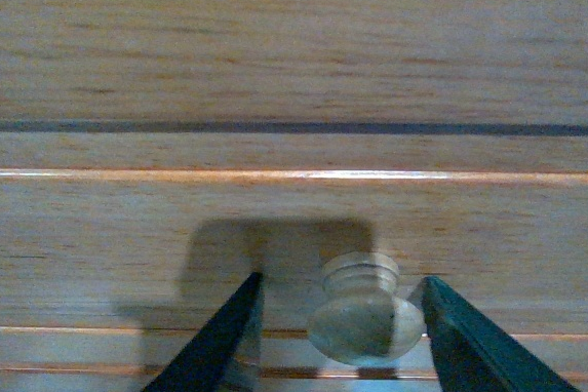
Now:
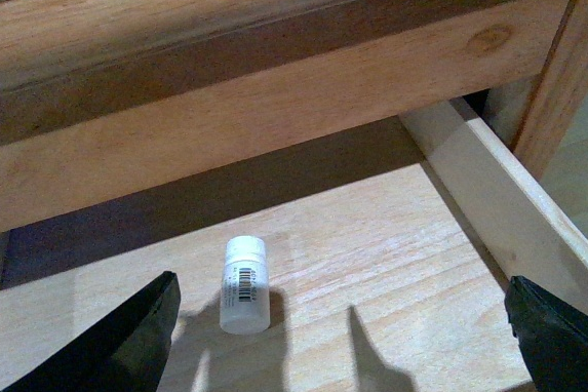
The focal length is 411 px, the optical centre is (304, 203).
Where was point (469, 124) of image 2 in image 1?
out of view
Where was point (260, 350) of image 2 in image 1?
out of view
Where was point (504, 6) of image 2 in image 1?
out of view
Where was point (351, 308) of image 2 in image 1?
out of view
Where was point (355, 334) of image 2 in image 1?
out of view
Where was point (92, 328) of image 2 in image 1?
on the gripper
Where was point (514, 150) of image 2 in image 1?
out of view
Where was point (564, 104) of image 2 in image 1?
out of view
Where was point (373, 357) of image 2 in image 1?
out of view
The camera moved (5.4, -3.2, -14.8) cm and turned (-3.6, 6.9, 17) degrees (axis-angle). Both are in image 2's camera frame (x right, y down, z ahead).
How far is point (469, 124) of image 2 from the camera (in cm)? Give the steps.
In image 1: out of view, so can't triangulate
Depth: about 25.0 cm
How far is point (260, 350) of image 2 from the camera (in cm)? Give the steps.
In image 1: out of view, so can't triangulate
Depth: about 25.1 cm
